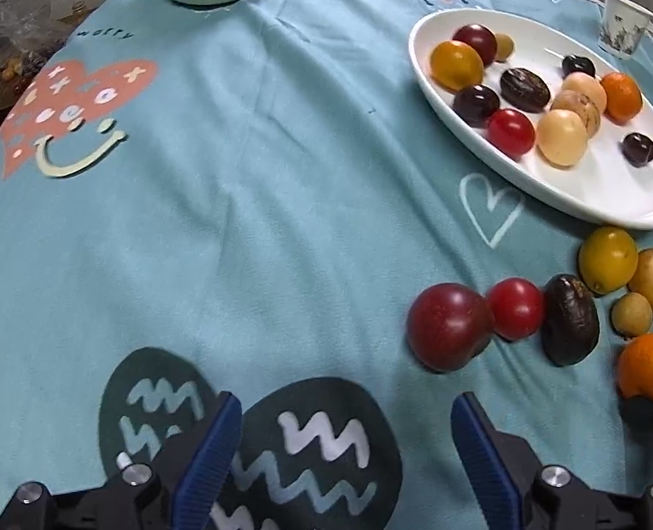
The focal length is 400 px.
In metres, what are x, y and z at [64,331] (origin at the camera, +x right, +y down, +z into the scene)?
(-0.140, 0.032, 0.174)

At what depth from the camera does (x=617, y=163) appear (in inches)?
9.91

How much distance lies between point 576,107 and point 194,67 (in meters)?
0.289

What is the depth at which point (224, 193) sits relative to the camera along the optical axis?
217mm

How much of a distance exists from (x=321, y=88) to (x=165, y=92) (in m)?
0.116

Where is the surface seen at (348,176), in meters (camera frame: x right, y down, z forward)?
(0.013, -0.052, 0.229)

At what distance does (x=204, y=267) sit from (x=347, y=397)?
0.096 metres

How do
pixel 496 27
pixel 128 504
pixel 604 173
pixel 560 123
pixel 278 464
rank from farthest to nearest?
1. pixel 496 27
2. pixel 604 173
3. pixel 560 123
4. pixel 278 464
5. pixel 128 504

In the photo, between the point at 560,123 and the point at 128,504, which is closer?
the point at 128,504

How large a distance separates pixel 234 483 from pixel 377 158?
7.54 inches

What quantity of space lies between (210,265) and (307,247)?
0.051 m

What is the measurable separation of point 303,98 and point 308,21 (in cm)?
12.1

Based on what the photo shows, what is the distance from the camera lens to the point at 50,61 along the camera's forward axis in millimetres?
282

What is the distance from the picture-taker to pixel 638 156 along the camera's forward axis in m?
0.241

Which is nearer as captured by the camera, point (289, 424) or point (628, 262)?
point (289, 424)

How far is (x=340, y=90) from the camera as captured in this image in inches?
10.03

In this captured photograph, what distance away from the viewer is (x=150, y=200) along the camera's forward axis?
8.39 inches

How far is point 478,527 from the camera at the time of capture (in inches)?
5.55

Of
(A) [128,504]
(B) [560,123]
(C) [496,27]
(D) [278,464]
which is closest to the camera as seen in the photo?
(A) [128,504]

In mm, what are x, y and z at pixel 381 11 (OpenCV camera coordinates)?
(51, -253, 331)

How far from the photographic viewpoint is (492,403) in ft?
0.559

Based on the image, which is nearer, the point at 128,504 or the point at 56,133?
the point at 128,504

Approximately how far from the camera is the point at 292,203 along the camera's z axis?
21.7 cm
